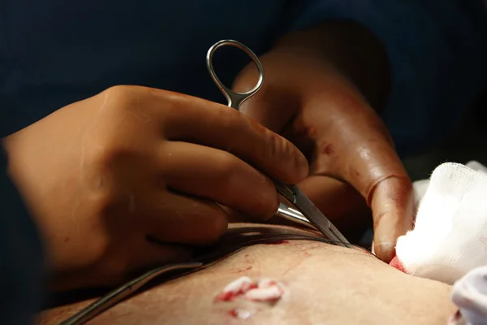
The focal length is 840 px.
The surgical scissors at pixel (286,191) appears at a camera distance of 38.9 cm.
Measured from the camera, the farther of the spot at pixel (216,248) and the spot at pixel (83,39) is the spot at pixel (83,39).
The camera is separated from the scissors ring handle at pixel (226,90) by 39.5 cm.
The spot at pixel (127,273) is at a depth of 35.4 cm.
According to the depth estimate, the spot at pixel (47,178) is 34.8 cm from the camera.
